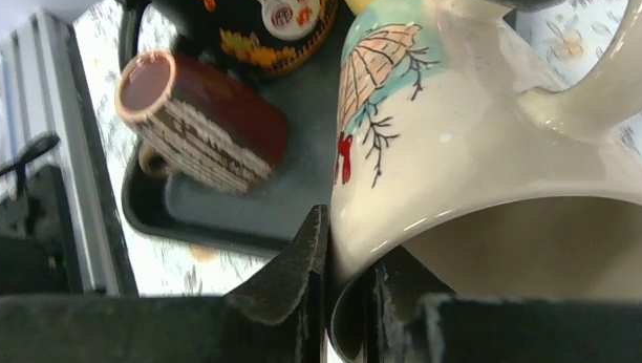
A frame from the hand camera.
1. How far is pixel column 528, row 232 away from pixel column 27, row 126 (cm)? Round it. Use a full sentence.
In the real scene, pixel column 528, row 232 and pixel column 27, row 126 are separated by 45 centimetres, point to point.
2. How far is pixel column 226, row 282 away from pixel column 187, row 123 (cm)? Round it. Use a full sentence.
In the real scene, pixel column 226, row 282 and pixel column 187, row 123 are separated by 10 centimetres, point to point.
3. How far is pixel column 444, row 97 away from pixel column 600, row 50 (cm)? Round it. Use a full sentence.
In the real scene, pixel column 444, row 97 and pixel column 600, row 50 are separated by 17 centimetres, point to point.
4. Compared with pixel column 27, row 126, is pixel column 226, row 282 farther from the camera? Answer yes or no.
No.
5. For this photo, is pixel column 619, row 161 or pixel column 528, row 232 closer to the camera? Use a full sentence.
When pixel column 619, row 161 and pixel column 528, row 232 are compared by distance to the camera, the closer is pixel column 619, row 161.
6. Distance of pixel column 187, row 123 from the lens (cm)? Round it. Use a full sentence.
By my estimate, pixel column 187, row 123 is 24 centimetres from the camera.
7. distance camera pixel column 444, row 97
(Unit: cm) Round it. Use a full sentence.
By my estimate, pixel column 444, row 97 is 11 centimetres from the camera.
